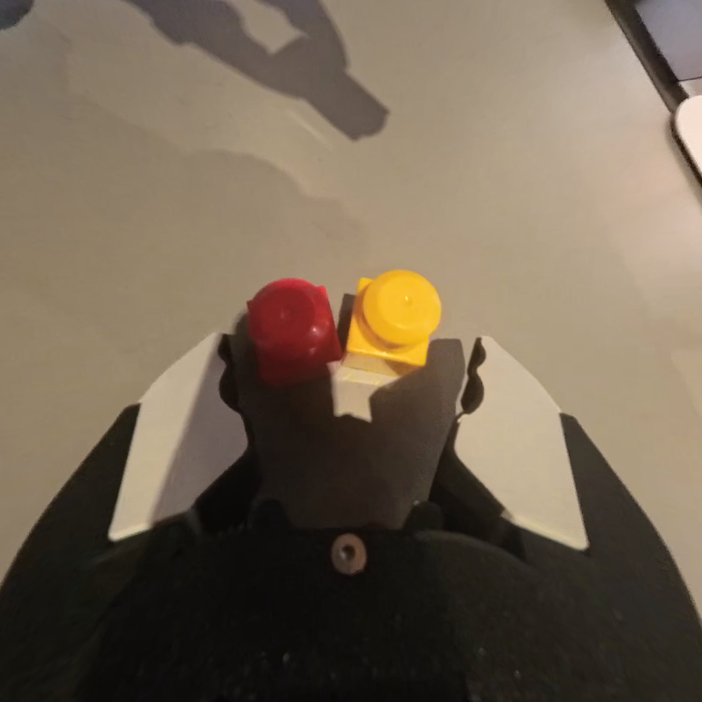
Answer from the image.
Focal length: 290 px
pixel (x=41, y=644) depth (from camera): 4 centimetres
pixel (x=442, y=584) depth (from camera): 5 centimetres
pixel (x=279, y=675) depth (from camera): 4 centimetres
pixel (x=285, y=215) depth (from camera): 16 centimetres
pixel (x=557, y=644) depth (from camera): 4 centimetres
